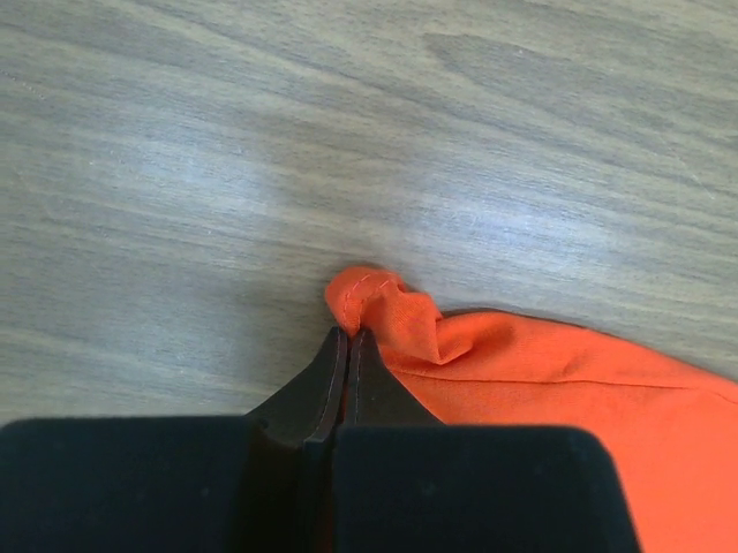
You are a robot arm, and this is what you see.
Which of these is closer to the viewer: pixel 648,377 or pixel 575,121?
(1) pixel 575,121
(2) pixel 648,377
(1)
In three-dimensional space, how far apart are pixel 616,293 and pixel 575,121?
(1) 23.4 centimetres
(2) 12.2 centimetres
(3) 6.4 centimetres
(3)
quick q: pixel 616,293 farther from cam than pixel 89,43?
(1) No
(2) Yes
(2)
